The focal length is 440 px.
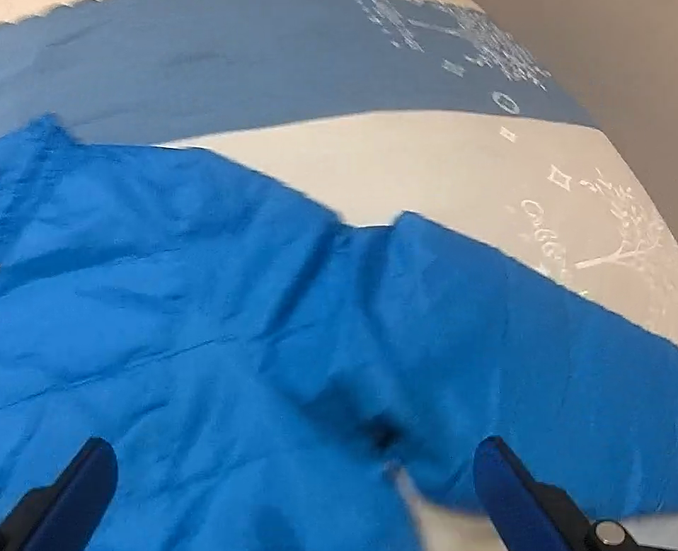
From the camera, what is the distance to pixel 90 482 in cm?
8.1

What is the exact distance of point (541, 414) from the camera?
20.4 cm

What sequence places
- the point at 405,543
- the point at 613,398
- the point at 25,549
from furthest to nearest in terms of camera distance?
the point at 613,398
the point at 405,543
the point at 25,549

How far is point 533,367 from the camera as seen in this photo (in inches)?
8.45

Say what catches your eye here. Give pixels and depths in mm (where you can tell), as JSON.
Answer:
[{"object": "bright blue zip-up jacket", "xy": [152, 354], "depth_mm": 188}, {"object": "wall", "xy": [648, 1]}, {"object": "bed cover", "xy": [223, 70], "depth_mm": 328}]

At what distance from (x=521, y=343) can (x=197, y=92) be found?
28.9cm

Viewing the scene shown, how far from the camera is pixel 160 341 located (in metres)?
0.19

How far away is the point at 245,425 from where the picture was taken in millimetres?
179

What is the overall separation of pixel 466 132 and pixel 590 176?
14.7 centimetres

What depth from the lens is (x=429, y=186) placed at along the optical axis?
30.4cm

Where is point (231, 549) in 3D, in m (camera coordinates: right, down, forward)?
(-0.043, 0.113, 0.149)

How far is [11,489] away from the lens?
5.43 inches

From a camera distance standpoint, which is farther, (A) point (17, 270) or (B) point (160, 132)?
(B) point (160, 132)

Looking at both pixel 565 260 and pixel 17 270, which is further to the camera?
pixel 565 260

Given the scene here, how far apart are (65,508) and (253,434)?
0.11 meters

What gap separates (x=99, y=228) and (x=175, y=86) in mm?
159

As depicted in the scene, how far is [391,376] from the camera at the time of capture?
0.18 m

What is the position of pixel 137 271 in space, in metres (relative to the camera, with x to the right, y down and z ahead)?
(-0.103, -0.004, 0.207)
